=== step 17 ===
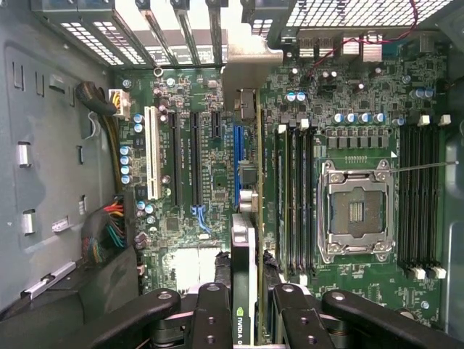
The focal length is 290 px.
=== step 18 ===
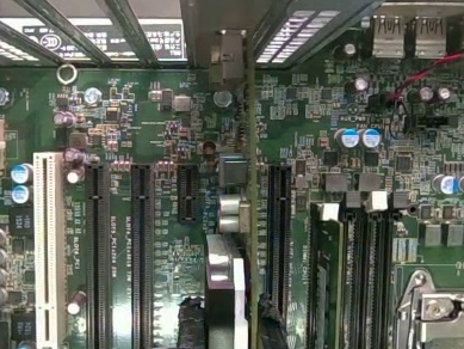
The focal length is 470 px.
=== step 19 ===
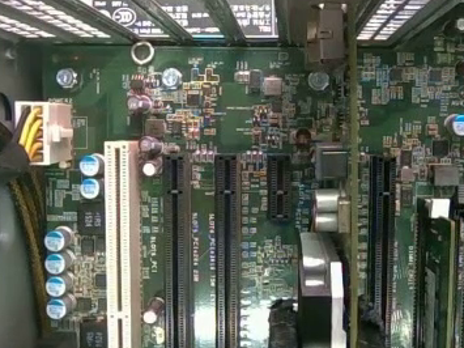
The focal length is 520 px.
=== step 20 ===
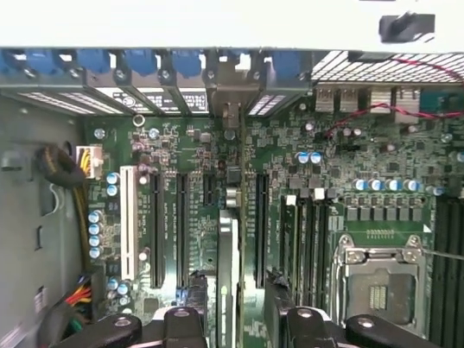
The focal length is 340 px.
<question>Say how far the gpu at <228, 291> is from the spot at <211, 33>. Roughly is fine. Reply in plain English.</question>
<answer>135 millimetres or so.</answer>
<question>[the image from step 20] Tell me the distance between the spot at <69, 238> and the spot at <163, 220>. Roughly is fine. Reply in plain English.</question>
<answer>It comes to 69 millimetres.</answer>
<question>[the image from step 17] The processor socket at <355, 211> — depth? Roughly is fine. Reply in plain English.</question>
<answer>Close to 282 millimetres.</answer>
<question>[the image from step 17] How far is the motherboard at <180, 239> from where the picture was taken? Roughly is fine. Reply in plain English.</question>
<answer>Roughly 283 millimetres.</answer>
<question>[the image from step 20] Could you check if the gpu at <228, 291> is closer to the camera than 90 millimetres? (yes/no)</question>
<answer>No</answer>
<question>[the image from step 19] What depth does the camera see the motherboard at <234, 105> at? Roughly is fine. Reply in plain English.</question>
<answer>The camera is 206 millimetres from the motherboard at <234, 105>.</answer>
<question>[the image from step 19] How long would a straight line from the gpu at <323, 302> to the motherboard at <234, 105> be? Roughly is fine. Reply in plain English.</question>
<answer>Around 105 millimetres.</answer>
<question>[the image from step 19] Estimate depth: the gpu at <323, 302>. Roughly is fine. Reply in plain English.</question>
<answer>The depth is 121 millimetres.</answer>
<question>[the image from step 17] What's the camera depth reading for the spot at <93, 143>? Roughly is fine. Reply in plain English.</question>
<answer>It's about 241 millimetres away.</answer>
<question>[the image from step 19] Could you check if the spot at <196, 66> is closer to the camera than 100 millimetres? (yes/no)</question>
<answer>No</answer>
